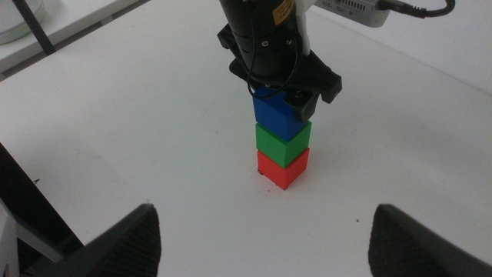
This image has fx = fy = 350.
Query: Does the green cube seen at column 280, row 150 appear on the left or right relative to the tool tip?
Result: Right
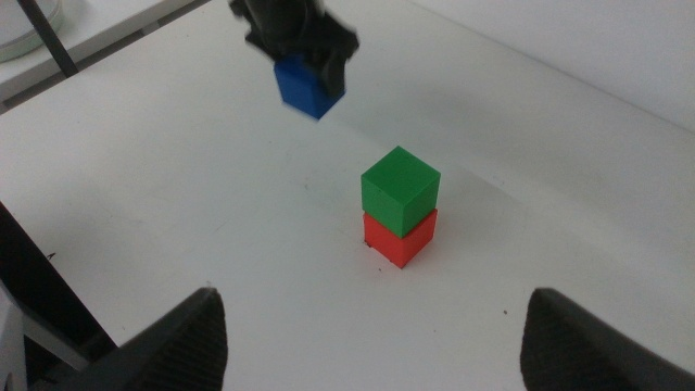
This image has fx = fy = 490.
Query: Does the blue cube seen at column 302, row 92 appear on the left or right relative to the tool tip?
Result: Left
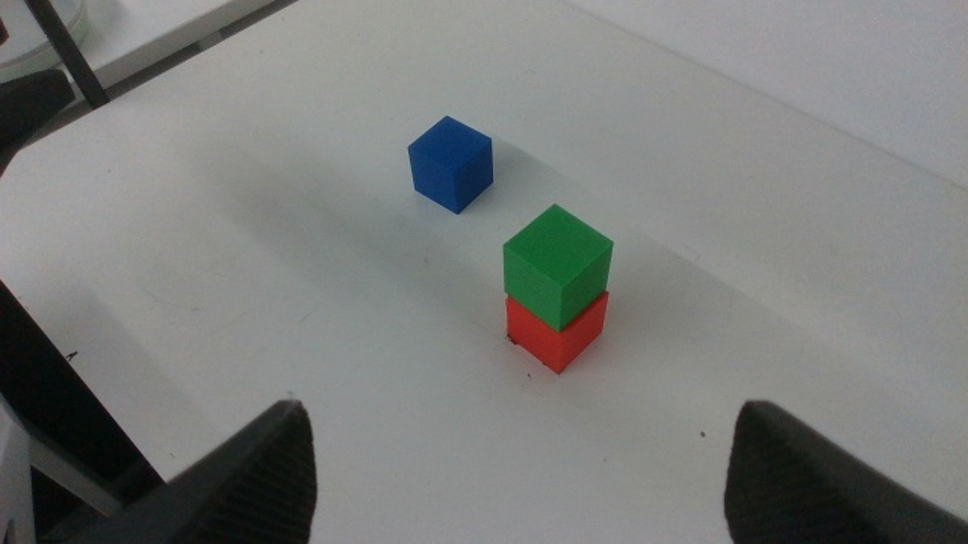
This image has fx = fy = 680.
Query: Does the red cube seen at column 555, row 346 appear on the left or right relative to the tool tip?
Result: Right
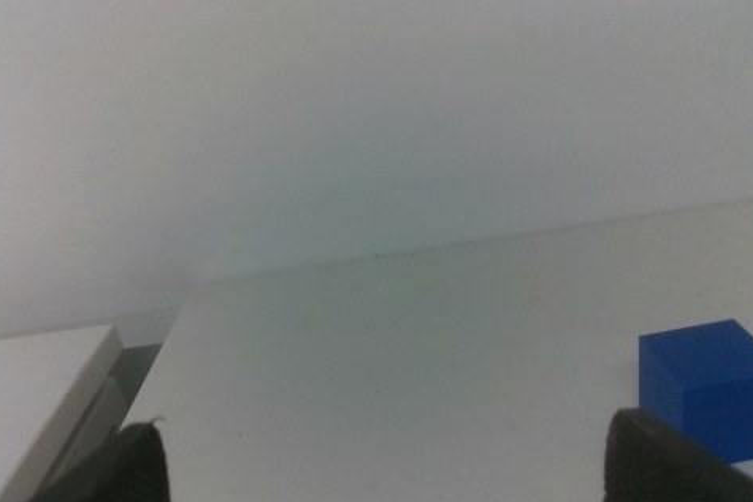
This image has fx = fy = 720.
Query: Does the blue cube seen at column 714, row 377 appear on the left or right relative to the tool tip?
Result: Right
